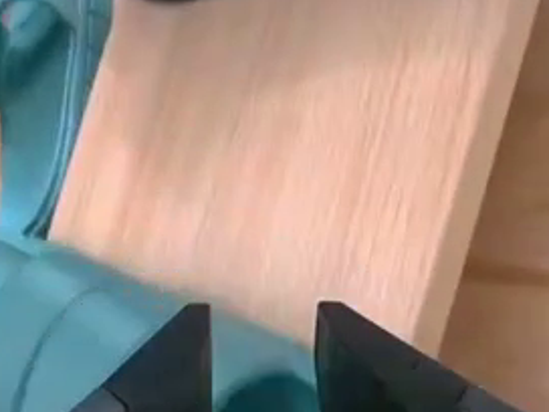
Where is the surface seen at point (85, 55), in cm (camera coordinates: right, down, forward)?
(-10.9, -8.6, 37.0)

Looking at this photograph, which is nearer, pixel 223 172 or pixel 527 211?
pixel 527 211

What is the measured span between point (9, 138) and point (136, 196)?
195 mm

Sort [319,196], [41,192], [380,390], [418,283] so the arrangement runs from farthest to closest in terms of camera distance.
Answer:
[41,192], [319,196], [418,283], [380,390]

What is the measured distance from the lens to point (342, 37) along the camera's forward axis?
19.5 cm

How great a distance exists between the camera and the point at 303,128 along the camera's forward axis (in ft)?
0.646

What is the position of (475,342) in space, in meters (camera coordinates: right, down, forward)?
(0.057, 0.039, 0.194)

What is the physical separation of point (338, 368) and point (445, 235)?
0.072m

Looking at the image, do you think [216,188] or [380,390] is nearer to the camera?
[380,390]

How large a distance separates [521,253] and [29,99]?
309 millimetres

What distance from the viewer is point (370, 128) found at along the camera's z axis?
0.179 meters

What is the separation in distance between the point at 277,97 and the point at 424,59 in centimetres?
5.1

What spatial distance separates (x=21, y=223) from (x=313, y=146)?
211 millimetres

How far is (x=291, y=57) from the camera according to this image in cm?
20.8

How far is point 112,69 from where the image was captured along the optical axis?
28.9cm

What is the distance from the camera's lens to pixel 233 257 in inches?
8.05

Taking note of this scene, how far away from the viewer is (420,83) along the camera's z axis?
17.1 cm

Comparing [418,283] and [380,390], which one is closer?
[380,390]

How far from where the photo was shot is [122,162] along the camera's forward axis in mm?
263

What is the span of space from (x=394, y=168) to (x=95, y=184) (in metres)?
0.147

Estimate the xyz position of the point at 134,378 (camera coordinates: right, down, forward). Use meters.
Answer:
(-0.016, 0.020, 0.075)

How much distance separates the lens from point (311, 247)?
7.22 inches

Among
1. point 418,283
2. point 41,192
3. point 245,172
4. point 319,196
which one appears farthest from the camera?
point 41,192
